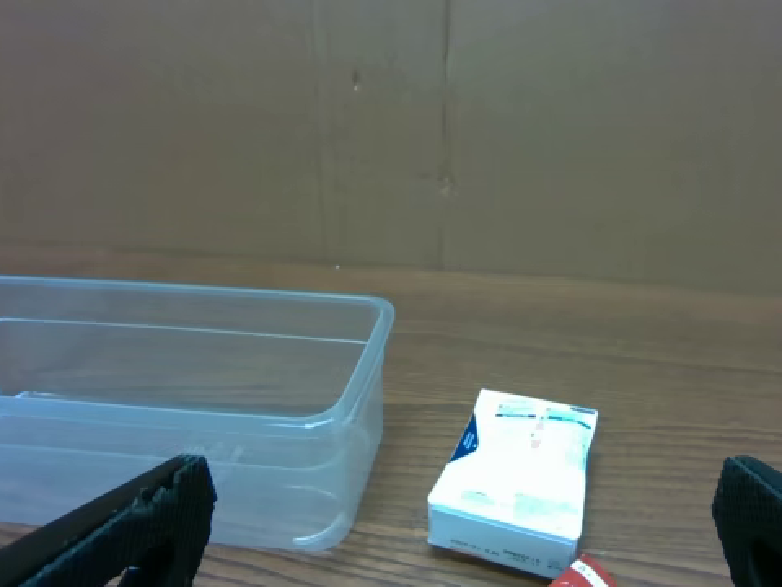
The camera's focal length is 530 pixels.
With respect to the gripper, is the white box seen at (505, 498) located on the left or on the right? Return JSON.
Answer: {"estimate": "right"}
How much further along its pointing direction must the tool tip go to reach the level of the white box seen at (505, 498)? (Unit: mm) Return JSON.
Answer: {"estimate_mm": 139}
